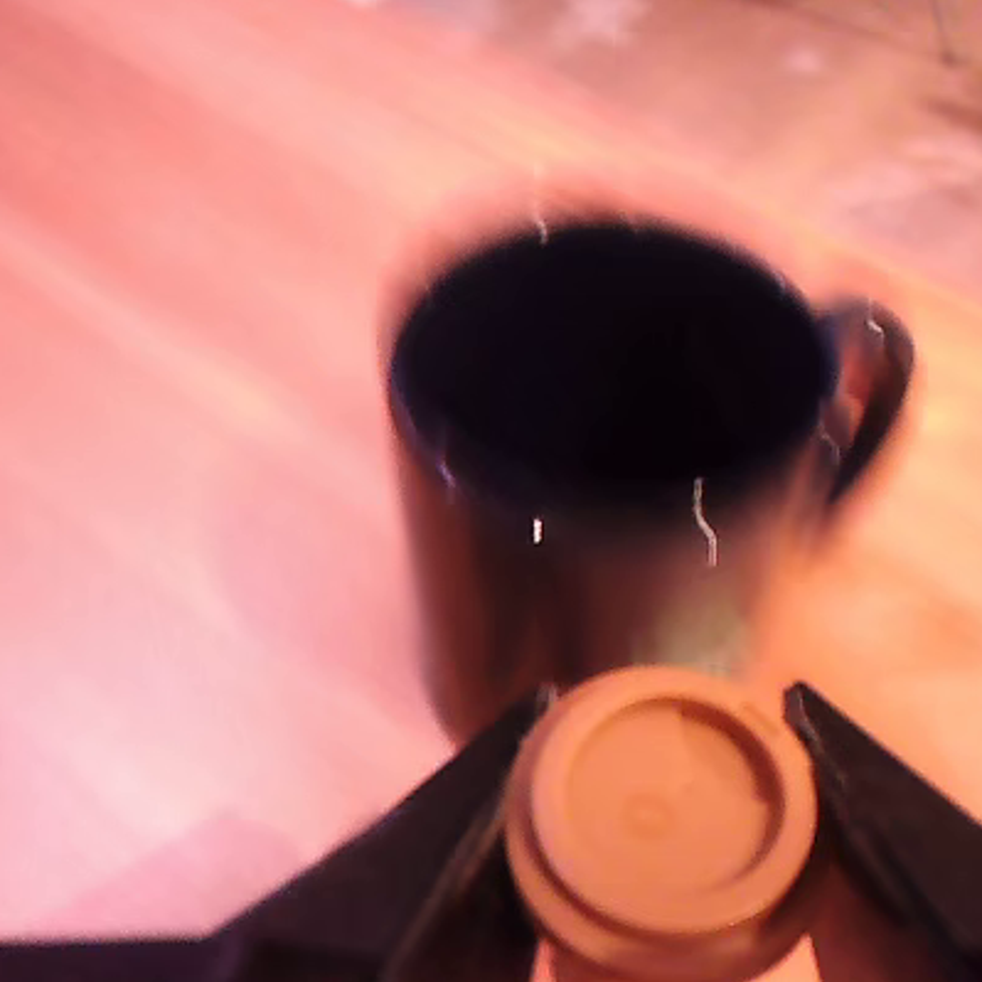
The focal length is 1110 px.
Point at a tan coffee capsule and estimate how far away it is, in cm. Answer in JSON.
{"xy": [658, 808], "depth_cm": 10.1}
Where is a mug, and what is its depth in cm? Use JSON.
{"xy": [631, 417], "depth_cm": 24.3}
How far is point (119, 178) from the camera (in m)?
0.38
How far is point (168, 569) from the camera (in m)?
0.28
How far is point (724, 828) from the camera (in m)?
0.10
